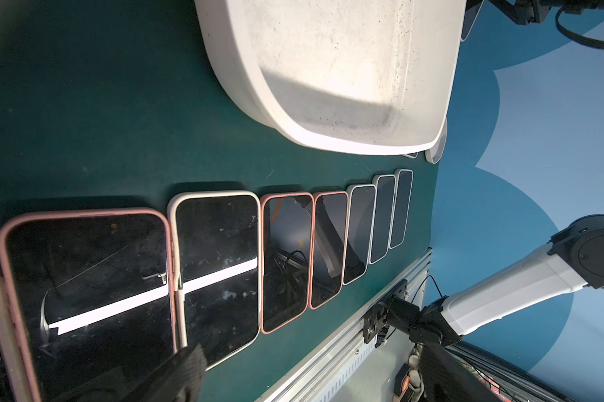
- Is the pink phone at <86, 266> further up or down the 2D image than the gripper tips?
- up
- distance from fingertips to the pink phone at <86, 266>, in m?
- about 0.145 meters
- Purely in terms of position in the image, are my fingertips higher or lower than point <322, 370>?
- higher
